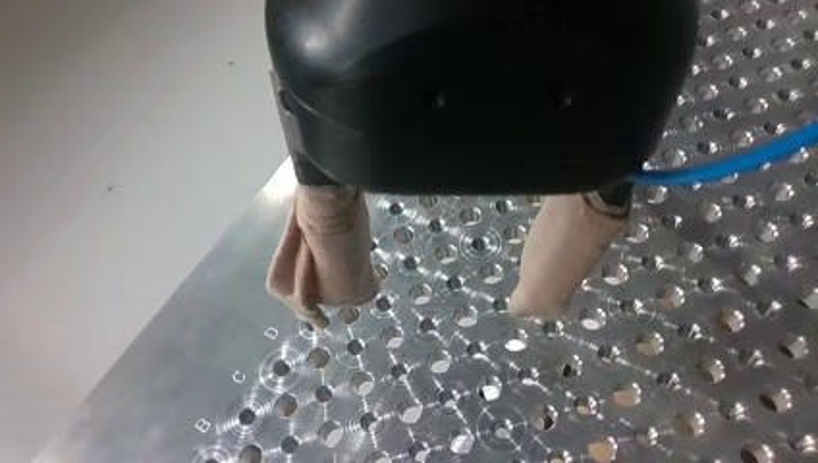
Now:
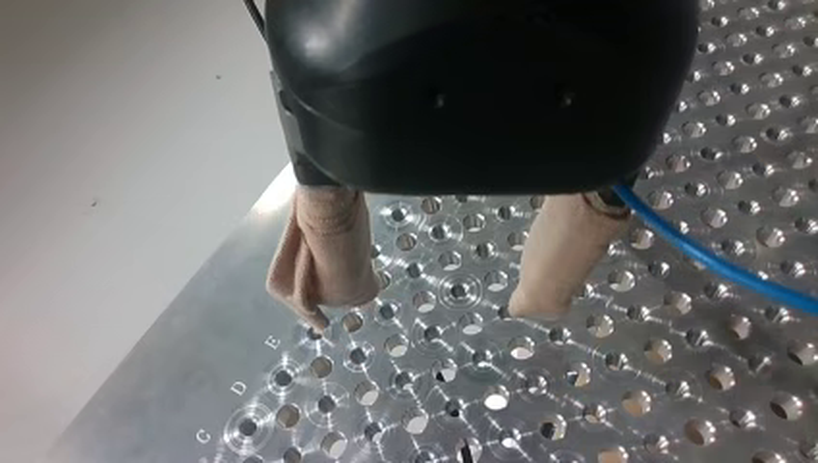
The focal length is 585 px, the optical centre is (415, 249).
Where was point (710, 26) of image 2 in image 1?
[710, 18]
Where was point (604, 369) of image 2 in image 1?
[596, 361]
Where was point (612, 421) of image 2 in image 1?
[603, 412]
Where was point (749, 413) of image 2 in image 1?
[739, 406]
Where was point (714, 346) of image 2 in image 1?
[706, 339]
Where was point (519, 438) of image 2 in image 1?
[511, 429]
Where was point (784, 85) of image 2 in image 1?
[782, 79]
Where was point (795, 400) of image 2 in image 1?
[785, 392]
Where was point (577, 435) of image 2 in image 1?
[567, 425]
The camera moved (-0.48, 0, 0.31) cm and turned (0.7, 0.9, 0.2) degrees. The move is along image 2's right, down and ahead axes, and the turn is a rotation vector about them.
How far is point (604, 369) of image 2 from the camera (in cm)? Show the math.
In image 1: (596, 361)
Lens distortion: small
Without the rotation = (596, 361) rotated by (-0.7, -0.9, -0.2) degrees = (587, 367)
Parallax in x = 587 - 604 = -17 px
Pixels from centre = 587 - 415 = 172 px
Depth = (focal length × move right - pixels from centre × move ahead) / parallax = (585 × (-0.48) - 172 × 0.31) / (-17) = (-280.8 - 53.32) / (-17) = -334.12 / (-17) = 19.7 cm
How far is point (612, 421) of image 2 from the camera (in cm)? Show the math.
In image 1: (603, 412)
Lens distortion: small
Without the rotation = (603, 412) rotated by (-0.7, -0.9, -0.2) degrees = (594, 418)
Parallax in x = 594 - 612 = -18 px
Pixels from centre = 594 - 415 = 179 px
Depth = (focal length × move right - pixels from centre × move ahead) / parallax = (585 × (-0.48) - 179 × 0.31) / (-18) = (-280.8 - 55.49) / (-18) = -336.29 / (-18) = 18.7 cm
